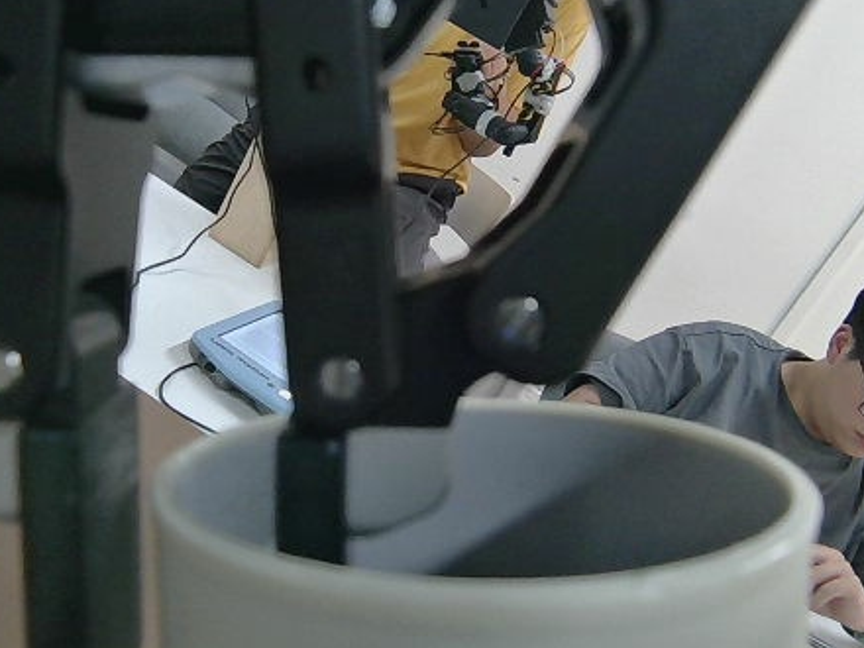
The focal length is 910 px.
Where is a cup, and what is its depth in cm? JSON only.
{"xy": [592, 590], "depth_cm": 8.8}
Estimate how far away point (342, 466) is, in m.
0.108
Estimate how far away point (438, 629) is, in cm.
8.7
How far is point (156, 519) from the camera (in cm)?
11.0
